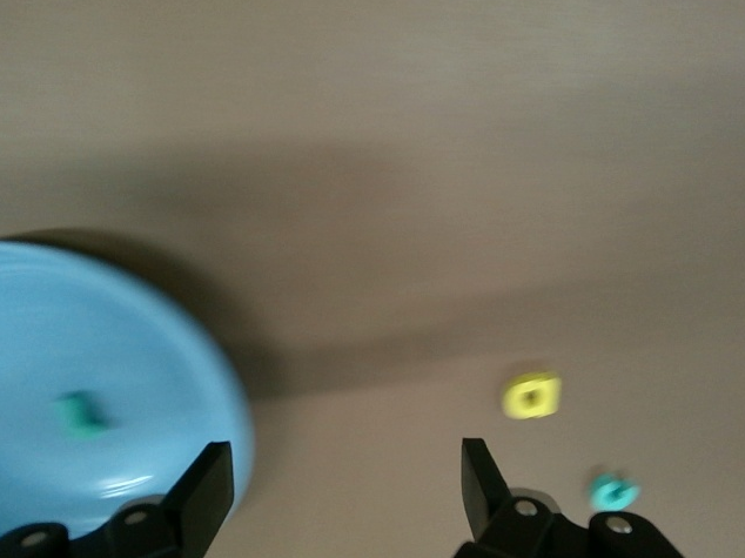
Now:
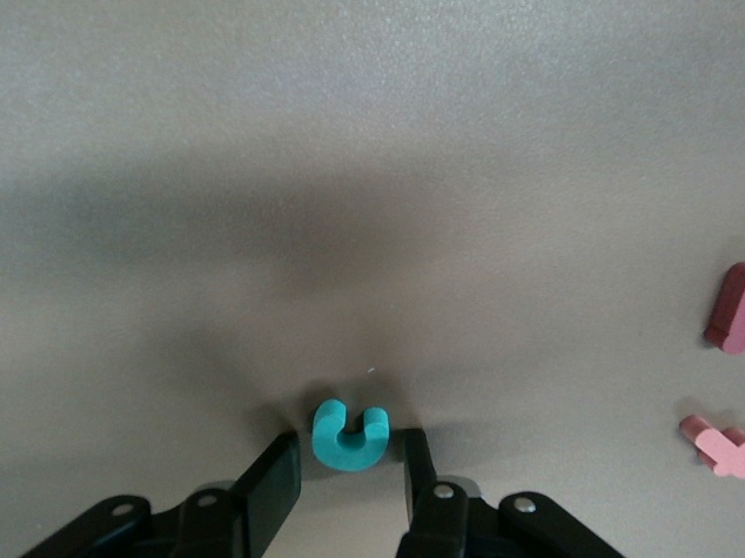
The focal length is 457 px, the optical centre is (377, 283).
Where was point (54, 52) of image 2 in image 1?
[548, 323]
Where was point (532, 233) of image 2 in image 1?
[727, 405]
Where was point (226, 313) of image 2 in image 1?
[573, 430]
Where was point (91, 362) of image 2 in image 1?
[500, 448]
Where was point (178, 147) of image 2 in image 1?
[582, 361]
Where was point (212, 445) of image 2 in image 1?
[539, 492]
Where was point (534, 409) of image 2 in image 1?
[704, 485]
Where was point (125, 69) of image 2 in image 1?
[573, 331]
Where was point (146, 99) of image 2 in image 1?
[577, 342]
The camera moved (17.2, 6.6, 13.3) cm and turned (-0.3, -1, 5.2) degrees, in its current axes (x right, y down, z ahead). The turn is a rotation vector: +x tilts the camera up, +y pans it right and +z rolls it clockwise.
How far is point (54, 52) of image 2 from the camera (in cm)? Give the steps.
In image 1: (548, 323)
Lens distortion: small
Without the rotation = (548, 323) rotated by (0.3, 1, -5.2) degrees = (560, 305)
Disparity in x = 560 − 54 = 506 px
Pixels from centre = 560 − 377 = 183 px
Depth = (focal length × move right − pixels from centre × move ahead) ÷ disparity = (457 × 17.2 − 183 × 13.3) ÷ 506 = (7860.4 − 2433.9) ÷ 506 = 5426.5 ÷ 506 = 10.7 cm
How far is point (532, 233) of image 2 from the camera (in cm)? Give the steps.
In image 1: (727, 405)
Lens distortion: small
Without the rotation = (727, 405) rotated by (0.3, 1, -5.2) degrees = (749, 371)
Disparity in x = 749 − 532 = 217 px
Pixels from centre = 749 − 377 = 372 px
Depth = (focal length × move right − pixels from centre × move ahead) ÷ disparity = (457 × 17.2 − 372 × 13.3) ÷ 217 = (7860.4 − 4947.6) ÷ 217 = 2912.8 ÷ 217 = 13.4 cm
